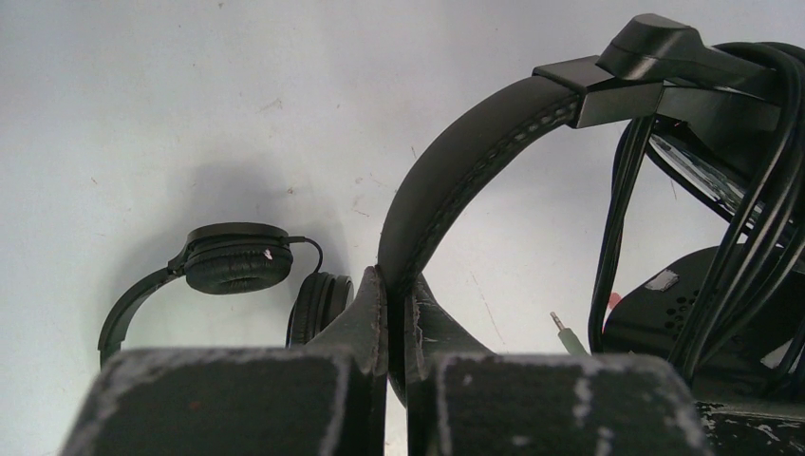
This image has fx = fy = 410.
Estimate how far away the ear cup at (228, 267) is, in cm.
24.9
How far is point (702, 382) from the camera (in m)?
0.143
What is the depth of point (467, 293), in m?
0.337
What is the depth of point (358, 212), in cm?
32.9
